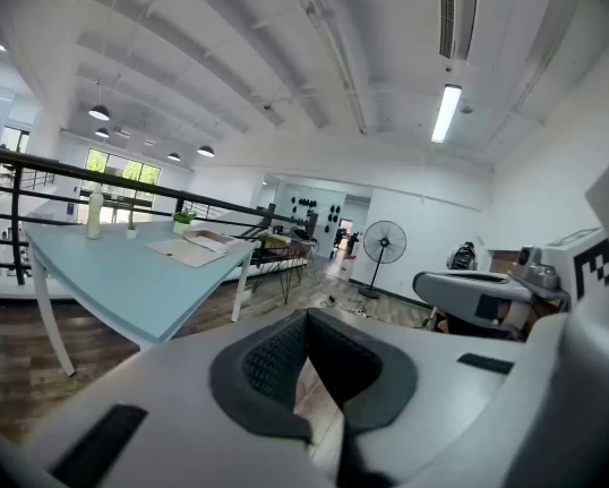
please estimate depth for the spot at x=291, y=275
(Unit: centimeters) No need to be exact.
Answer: 323 centimeters
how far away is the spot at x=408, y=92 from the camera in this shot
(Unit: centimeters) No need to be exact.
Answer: 191 centimeters
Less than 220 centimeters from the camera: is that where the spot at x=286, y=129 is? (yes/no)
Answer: no
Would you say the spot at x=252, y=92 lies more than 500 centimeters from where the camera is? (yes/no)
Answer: no
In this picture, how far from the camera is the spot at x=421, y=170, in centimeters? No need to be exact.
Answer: 299 centimeters
